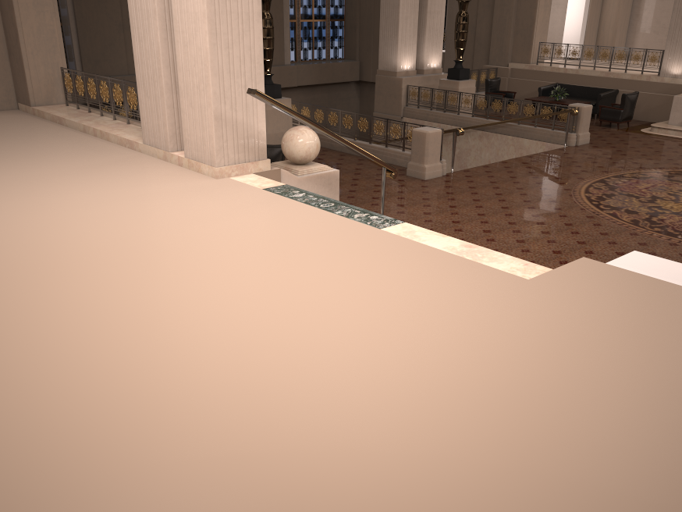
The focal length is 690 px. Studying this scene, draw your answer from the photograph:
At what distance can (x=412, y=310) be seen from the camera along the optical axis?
14.9 feet

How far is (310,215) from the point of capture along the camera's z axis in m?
6.55

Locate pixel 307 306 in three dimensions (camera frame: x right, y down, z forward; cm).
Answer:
(-22, 34, 459)

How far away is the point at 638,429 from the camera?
10.7 feet

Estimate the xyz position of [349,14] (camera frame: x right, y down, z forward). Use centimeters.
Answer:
(33, -870, 2582)

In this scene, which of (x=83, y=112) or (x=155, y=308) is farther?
(x=83, y=112)

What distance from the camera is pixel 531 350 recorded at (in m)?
4.02

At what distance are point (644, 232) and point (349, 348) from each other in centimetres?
681

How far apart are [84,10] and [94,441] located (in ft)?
61.3

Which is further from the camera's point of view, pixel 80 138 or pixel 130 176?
pixel 80 138

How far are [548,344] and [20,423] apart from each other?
2.93m

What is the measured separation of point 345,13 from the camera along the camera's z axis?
85.3 ft

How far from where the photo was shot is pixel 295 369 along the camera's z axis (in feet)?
12.4

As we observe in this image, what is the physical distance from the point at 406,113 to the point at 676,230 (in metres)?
9.84

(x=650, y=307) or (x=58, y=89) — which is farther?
(x=58, y=89)

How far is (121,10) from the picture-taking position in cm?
1995

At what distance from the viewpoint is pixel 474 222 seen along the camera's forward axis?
973cm

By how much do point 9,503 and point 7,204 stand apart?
4744mm

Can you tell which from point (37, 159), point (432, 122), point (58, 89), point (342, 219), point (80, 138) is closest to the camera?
point (342, 219)

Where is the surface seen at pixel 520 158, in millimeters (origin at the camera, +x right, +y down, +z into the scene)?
(3527, -1890, 13700)

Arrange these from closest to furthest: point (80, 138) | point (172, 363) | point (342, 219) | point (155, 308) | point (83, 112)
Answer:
point (172, 363), point (155, 308), point (342, 219), point (80, 138), point (83, 112)

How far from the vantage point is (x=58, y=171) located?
8099 millimetres

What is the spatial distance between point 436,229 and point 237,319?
5.45 meters
